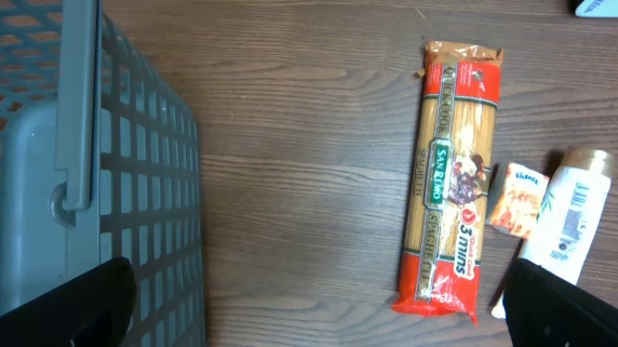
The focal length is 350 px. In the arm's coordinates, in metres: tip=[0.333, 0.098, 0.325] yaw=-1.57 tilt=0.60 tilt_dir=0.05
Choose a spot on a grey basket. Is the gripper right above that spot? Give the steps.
Grey basket: at (83, 173)
Going straight down, the gripper lands at: (322, 220)
Gap right in the picture ~ -0.105 m
Gap up in the picture ~ 0.032 m
Picture right, in the arm's axes = (cos(yaw), sin(yaw)) = (cos(-1.57), sin(-1.57)) = (0.001, -1.000)
Picture up, in the arm's axes = (-sin(yaw), cos(yaw)) = (1.000, 0.001)
Move = gap right * picture right + gap up * picture up = -0.105 * (0.001, -1.000) + 0.032 * (1.000, 0.001) = (0.032, 0.105) m
Goal = tip + move = (0.333, 0.098) + (0.032, 0.105) = (0.365, 0.203) m
Length of the move = sqrt(0.032**2 + 0.105**2) = 0.110 m
Lined up (within 0.02 m)? 0.110 >= 0.02, so no
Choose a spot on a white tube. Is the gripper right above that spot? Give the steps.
White tube: at (556, 245)
Going straight down, the gripper lands at: (322, 220)
Gap right in the picture ~ 0.254 m
Gap up in the picture ~ -0.025 m
Picture right, in the arm's axes = (cos(yaw), sin(yaw)) = (cos(-1.57), sin(-1.57)) = (0.001, -1.000)
Picture up, in the arm's axes = (-sin(yaw), cos(yaw)) = (1.000, 0.001)
Move = gap right * picture right + gap up * picture up = 0.254 * (0.001, -1.000) + (-0.025) * (1.000, 0.001) = (-0.025, -0.254) m
Goal = tip + move = (0.333, 0.098) + (-0.025, -0.254) = (0.308, -0.156) m
Length of the move = sqrt((-0.025)**2 + (-0.254)**2) = 0.255 m
Lined up (within 0.02 m)? 0.255 >= 0.02, so no
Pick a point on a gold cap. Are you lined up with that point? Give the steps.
Gold cap: at (590, 159)
Going straight down, the gripper lands at: (322, 220)
Gap right in the picture ~ 0.287 m
Gap up in the picture ~ 0.068 m
Picture right, in the arm's axes = (cos(yaw), sin(yaw)) = (cos(-1.57), sin(-1.57)) = (0.001, -1.000)
Picture up, in the arm's axes = (-sin(yaw), cos(yaw)) = (1.000, 0.001)
Move = gap right * picture right + gap up * picture up = 0.287 * (0.001, -1.000) + 0.068 * (1.000, 0.001) = (0.068, -0.287) m
Goal = tip + move = (0.333, 0.098) + (0.068, -0.287) = (0.401, -0.189) m
Length of the move = sqrt(0.068**2 + (-0.287)**2) = 0.295 m
Lined up (within 0.02 m)? 0.295 >= 0.02, so no
